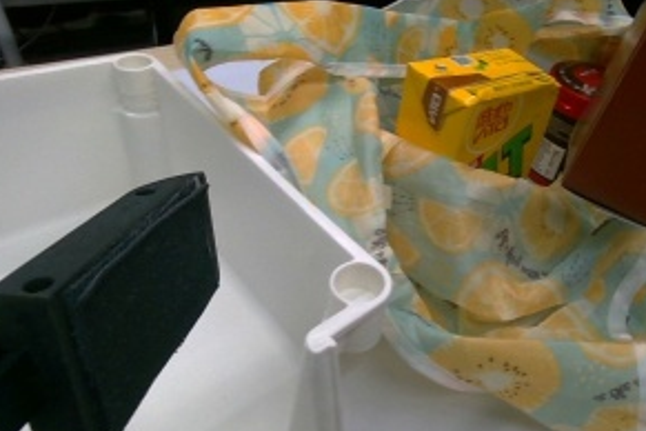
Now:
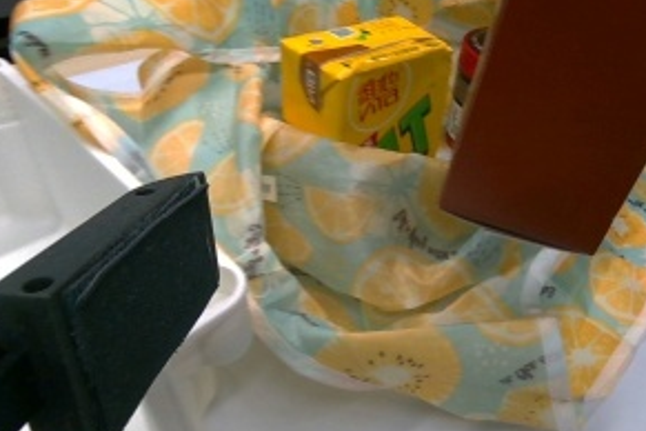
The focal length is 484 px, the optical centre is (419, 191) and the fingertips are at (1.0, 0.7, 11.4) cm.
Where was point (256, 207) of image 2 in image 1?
[381, 213]
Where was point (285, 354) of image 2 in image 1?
[404, 350]
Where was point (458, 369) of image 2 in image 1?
[557, 382]
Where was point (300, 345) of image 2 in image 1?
[419, 343]
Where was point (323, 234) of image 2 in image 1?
[433, 244]
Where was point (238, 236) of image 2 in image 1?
[365, 238]
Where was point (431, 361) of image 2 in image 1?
[534, 371]
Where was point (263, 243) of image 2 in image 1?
[387, 246]
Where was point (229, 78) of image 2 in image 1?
[345, 90]
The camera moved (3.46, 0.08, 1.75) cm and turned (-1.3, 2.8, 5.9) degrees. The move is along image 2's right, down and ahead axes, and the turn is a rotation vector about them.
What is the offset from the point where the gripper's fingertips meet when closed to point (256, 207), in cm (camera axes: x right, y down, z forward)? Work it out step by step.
In image 1: (381, 213)
Lens distortion: small
With the camera's turn undone = (381, 213) rotated by (1.3, -2.8, -5.9) degrees = (359, 207)
Disparity in x = 359 - 256 = 103 px
Pixels from centre = 359 - 419 = -60 px
Depth = (focal length * move right - pixels from centre * move ahead) / disparity = (484 * 3.46 - (-60) * 1.75) / 103 = (1674.64 - (-105)) / 103 = 1779.64 / 103 = 17.3 cm
Right of the camera = (x - centre x) * depth / focal length = (256 - 419) * 17.3 / 484 = -5.8 cm
Down from the camera = (y - centre y) * depth / focal length = (207 - 191) * 17.3 / 484 = 0.6 cm
Offset = (right, down, depth) - fingertips = (-5.8, 0.6, 17.3) - (1.0, 0.7, 11.4) = (-6.8, -0.1, 5.9) cm
Between the fingers? no
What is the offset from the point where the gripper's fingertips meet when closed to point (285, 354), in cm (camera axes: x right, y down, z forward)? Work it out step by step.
In image 1: (404, 350)
Lens distortion: small
With the camera's turn undone = (404, 350) rotated by (1.3, -2.8, -5.9) degrees = (396, 340)
Disparity in x = 396 - 285 = 111 px
Pixels from centre = 396 - 419 = -23 px
Depth = (focal length * move right - pixels from centre * move ahead) / disparity = (484 * 3.46 - (-23) * 1.75) / 111 = (1674.64 - (-40.25)) / 111 = 1714.89 / 111 = 15.4 cm
Right of the camera = (x - centre x) * depth / focal length = (285 - 419) * 15.4 / 484 = -4.3 cm
Down from the camera = (y - centre y) * depth / focal length = (354 - 191) * 15.4 / 484 = 5.2 cm
Offset = (right, down, depth) - fingertips = (-4.3, 5.2, 15.4) - (1.0, 0.7, 11.4) = (-5.3, 4.5, 4.0) cm
Between the fingers? no
